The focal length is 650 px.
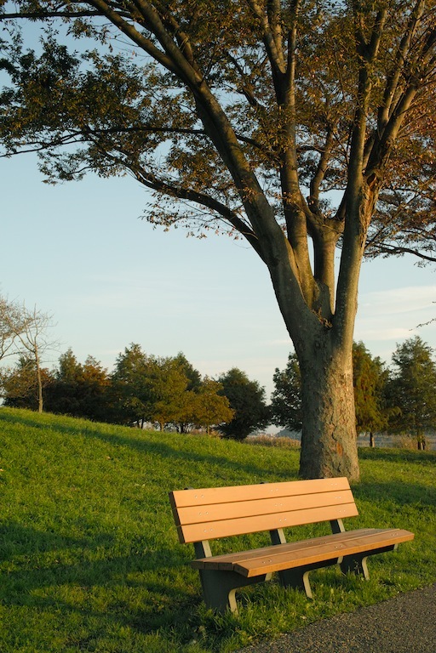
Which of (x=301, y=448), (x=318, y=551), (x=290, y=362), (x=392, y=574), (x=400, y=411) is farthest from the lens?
(x=290, y=362)

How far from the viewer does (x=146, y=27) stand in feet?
35.6

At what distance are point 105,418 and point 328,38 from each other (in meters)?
49.5

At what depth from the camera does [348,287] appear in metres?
11.0

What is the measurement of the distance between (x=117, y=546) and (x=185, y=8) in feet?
28.7

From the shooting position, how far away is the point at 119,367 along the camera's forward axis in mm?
58031

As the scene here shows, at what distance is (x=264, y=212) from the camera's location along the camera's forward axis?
1073 cm

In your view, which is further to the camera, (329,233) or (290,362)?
(290,362)

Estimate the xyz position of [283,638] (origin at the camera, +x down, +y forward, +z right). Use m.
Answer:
(2.12, 4.43, 0.44)

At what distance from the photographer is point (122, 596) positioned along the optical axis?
199 inches

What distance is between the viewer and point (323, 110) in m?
11.7

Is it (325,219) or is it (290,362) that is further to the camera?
(290,362)

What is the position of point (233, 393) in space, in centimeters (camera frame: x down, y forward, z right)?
(671, 6550, 158)

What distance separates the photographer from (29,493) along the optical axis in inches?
320

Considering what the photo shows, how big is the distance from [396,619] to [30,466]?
623 cm

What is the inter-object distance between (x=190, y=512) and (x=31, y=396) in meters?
47.5

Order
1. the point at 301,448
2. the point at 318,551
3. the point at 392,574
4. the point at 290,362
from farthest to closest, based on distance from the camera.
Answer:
the point at 290,362
the point at 301,448
the point at 392,574
the point at 318,551

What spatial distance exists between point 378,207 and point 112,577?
1500 centimetres

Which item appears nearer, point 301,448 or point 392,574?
point 392,574

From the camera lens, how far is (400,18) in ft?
38.5

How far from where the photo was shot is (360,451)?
67.7 ft

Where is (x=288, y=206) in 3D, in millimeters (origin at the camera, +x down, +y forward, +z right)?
(-2115, 11453, 1233)

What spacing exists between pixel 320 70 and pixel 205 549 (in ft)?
32.1
